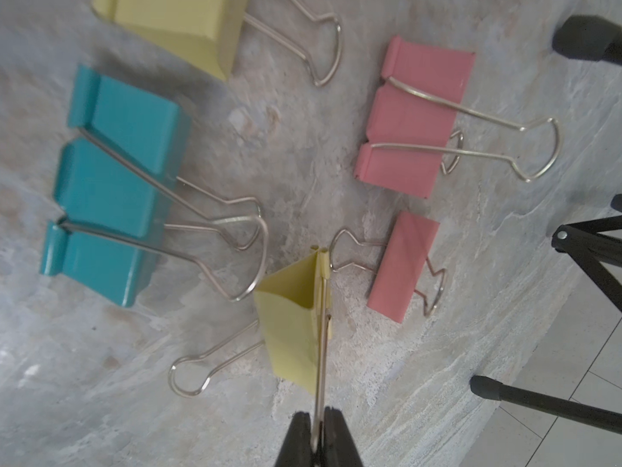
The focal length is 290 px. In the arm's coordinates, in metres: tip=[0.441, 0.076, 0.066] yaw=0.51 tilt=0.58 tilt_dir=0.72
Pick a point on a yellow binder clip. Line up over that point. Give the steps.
Yellow binder clip: pixel (190, 19)
Spot straight below the gripper: (261, 343)
Gap right in the picture ~ -0.022 m
Gap up in the picture ~ 0.104 m
Picture right, in the arm's axes = (cos(yaw), sin(yaw)) = (cos(0.51), sin(0.51)) = (0.873, 0.488)
Picture up, in the arm's axes = (-sin(yaw), cos(yaw)) = (-0.488, 0.873)
Move = gap right * picture right + gap up * picture up = -0.022 * (0.873, 0.488) + 0.104 * (-0.488, 0.873) = (-0.070, 0.080) m
Target = tip + move = (0.441, 0.076) + (-0.070, 0.080) = (0.371, 0.156) m
Length of the move = sqrt((-0.070)**2 + 0.080**2) = 0.106 m
Already lined up (within 0.02 m)? 0.106 >= 0.02, so no
